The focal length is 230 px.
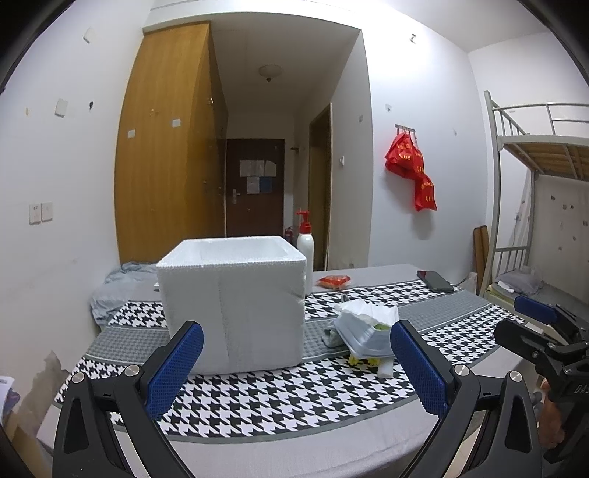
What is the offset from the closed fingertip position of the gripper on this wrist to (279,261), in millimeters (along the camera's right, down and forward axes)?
(-19, -28, 130)

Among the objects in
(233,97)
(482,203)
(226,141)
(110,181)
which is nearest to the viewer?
(110,181)

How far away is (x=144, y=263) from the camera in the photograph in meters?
1.375

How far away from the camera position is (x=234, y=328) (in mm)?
262

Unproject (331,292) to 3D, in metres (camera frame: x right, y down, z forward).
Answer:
(0.091, 0.092, 0.568)

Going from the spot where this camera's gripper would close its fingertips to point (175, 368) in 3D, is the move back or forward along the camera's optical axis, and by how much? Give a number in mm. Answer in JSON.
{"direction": "back", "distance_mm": 55}

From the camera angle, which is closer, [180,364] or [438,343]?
[180,364]

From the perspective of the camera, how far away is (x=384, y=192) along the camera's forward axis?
4.960ft

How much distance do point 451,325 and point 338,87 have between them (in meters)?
2.314

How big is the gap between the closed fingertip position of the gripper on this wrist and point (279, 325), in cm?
16.0

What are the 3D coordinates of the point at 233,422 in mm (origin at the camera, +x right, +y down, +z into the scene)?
(-70, 189, 198)

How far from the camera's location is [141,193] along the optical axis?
4.111 feet

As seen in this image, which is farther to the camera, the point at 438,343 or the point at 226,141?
the point at 226,141

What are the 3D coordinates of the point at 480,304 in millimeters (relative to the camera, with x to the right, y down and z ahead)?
(491, 130, 444)

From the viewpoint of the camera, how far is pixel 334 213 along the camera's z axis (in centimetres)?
224.3

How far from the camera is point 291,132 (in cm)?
370.7

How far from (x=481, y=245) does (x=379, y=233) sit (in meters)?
1.395

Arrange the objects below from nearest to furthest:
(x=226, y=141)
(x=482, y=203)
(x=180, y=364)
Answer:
(x=180, y=364) → (x=482, y=203) → (x=226, y=141)

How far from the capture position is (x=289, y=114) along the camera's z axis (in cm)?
360.6

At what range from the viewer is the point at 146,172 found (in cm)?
122.7

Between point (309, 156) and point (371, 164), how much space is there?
1.581 m

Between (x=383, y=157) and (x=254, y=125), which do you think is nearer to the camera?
(x=383, y=157)

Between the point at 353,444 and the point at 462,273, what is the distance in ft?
8.022

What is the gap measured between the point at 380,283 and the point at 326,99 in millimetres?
2407

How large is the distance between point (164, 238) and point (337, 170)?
1652mm

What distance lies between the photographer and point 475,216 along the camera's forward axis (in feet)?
5.898

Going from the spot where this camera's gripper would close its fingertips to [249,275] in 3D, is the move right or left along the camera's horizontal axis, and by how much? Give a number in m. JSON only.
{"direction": "left", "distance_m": 0.052}
